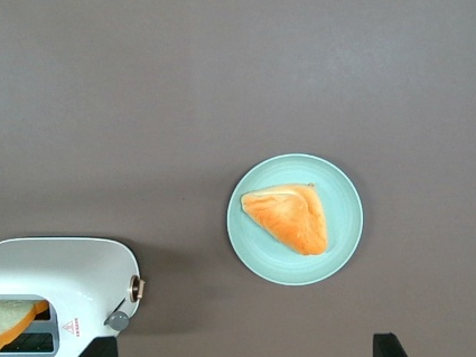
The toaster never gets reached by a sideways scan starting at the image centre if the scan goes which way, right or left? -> Right.
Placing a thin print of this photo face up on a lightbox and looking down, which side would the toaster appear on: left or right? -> Left.
